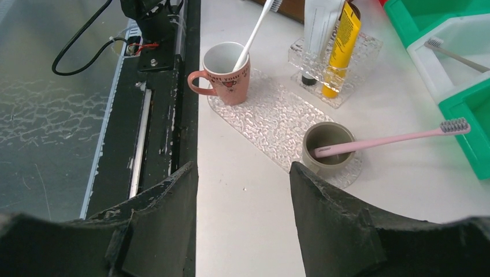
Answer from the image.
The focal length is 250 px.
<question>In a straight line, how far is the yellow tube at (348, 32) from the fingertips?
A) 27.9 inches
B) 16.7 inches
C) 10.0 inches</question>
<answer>C)</answer>
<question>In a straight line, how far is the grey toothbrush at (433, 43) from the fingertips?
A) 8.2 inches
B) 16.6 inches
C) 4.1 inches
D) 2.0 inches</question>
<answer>B)</answer>
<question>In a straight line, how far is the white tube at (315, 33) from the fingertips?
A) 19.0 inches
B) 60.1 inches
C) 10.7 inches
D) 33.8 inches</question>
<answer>C)</answer>
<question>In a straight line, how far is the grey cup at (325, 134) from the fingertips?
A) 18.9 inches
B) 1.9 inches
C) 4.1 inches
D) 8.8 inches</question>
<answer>D)</answer>
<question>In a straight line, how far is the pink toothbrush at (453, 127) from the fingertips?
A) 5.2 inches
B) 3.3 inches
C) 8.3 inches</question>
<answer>C)</answer>
